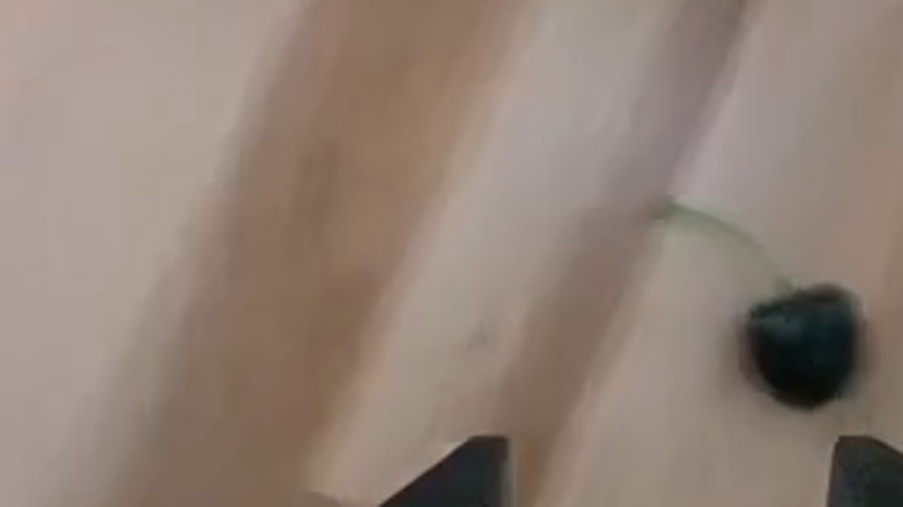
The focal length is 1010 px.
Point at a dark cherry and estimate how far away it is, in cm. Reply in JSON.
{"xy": [799, 326], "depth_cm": 20.1}
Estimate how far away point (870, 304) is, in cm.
22.0
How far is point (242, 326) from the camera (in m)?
0.20
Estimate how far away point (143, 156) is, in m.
0.20
